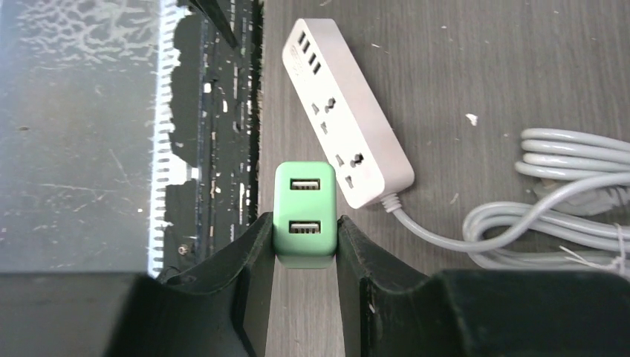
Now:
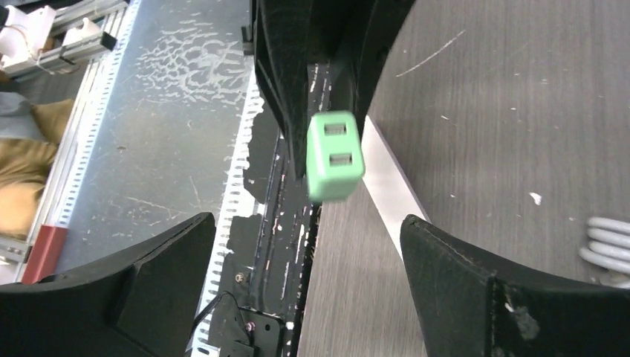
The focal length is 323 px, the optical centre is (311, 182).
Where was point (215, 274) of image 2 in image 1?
[157, 251]
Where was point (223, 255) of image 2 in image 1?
[162, 229]
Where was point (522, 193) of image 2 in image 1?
[459, 115]
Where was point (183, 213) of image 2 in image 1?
[110, 191]
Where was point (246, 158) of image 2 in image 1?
[169, 120]
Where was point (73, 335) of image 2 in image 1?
on the gripper
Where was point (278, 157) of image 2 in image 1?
[205, 113]
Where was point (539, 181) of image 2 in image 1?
[474, 101]
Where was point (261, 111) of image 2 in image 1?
[178, 64]
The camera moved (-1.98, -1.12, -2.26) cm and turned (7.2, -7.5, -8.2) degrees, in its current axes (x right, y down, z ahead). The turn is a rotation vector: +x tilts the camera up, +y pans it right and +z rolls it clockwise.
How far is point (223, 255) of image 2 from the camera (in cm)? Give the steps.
Match in image 1: (162, 229)
Lens distortion: small
Corrected for the turn = (162, 229) rotated by (-7.2, 7.5, 8.2) degrees = (200, 249)
Disparity in x = 200 − 223 = -23 px
Pixels from centre = 200 − 311 = -111 px
Depth = (focal length × move right − pixels from centre × move ahead) / disparity = (323 × (-1.98) − (-111) × (-2.26)) / (-23) = (-639.54 − 250.86) / (-23) = -890.4 / (-23) = 38.7 cm
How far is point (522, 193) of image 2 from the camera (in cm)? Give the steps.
Match in image 1: (459, 115)
Lens distortion: small
Corrected for the turn = (459, 115) rotated by (-7.2, 7.5, 8.2) degrees = (517, 179)
Disparity in y = 179 − 193 = -14 px
Pixels from centre = 179 − 182 = -3 px
Depth = (focal length × move down − pixels from centre × move ahead) / disparity = (323 × (-1.12) − (-3) × (-2.26)) / (-14) = (-361.76 − 6.78) / (-14) = -368.54 / (-14) = 26.3 cm
